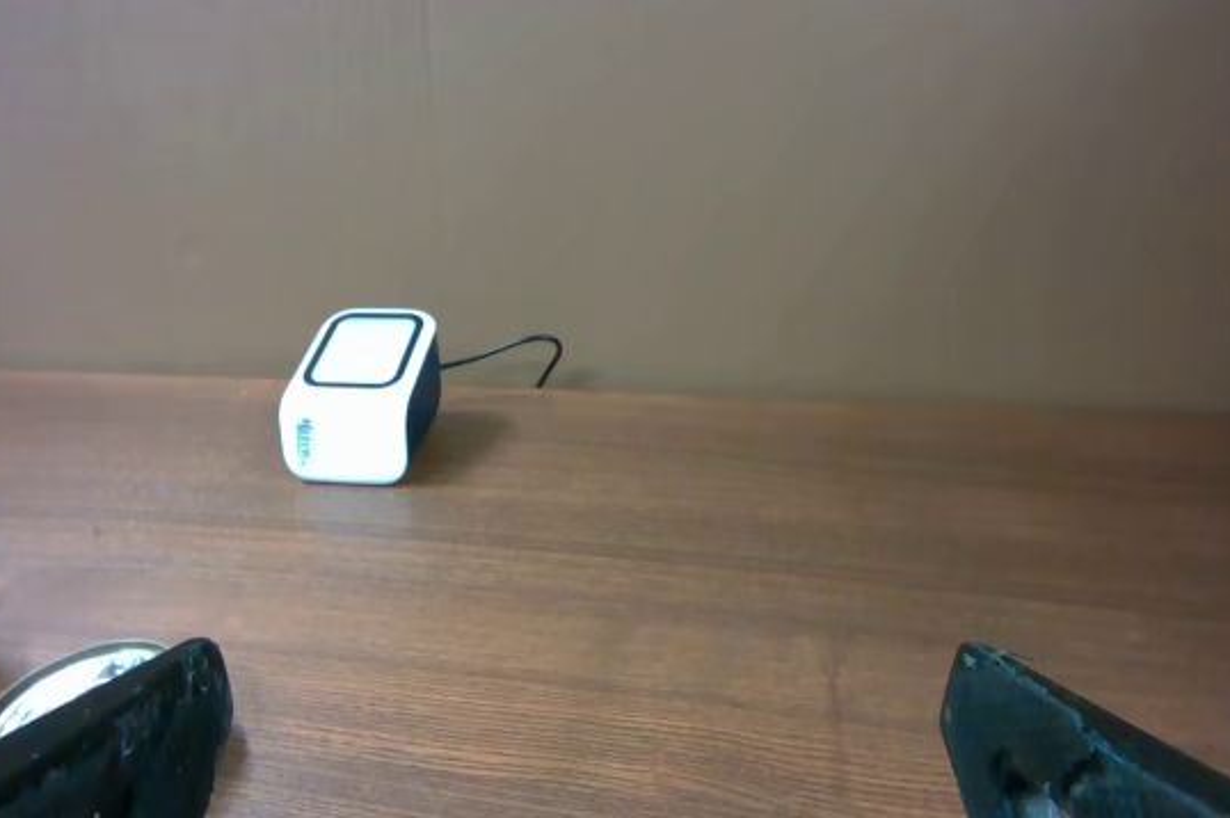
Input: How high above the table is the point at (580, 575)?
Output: 0.0 cm
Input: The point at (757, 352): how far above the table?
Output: 3.5 cm
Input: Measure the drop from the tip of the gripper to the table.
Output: 19.0 cm
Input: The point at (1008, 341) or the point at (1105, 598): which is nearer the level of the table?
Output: the point at (1105, 598)
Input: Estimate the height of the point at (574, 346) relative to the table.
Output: 3.5 cm
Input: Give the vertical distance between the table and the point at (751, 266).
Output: 10.8 cm
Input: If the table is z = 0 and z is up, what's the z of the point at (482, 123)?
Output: 21.9 cm
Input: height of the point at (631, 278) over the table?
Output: 9.7 cm
